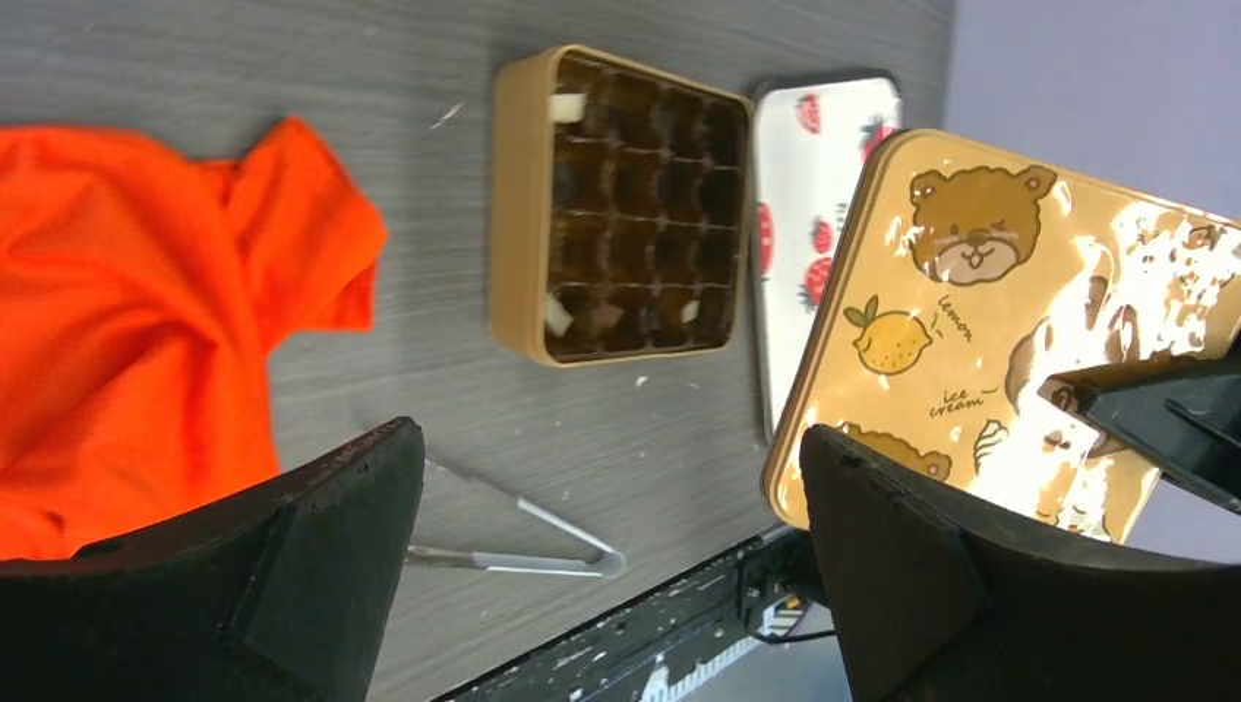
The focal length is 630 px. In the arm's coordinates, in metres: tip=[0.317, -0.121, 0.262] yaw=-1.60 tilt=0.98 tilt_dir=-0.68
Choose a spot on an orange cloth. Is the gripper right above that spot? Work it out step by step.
Orange cloth: at (179, 259)
Where the gripper would land: (299, 338)
Offset right in the picture ≈ -0.052 m
Offset up in the picture ≈ 0.040 m
Picture right, in the arm's axes = (cos(yaw), sin(yaw)) = (cos(-1.60), sin(-1.60)) = (-0.029, -1.000)
Picture up, in the arm's axes = (-sin(yaw), cos(yaw)) = (1.000, -0.029)
Move = offset right * picture right + offset up * picture up = -0.052 * (-0.029, -1.000) + 0.040 * (1.000, -0.029) = (0.042, 0.051) m
New position = tip + move = (0.317, -0.121) + (0.042, 0.051) = (0.359, -0.070) m
Distance to move = sqrt(0.042^2 + 0.051^2) = 0.066 m
Lined up (within 0.02 m)? 0.066 >= 0.02, so no
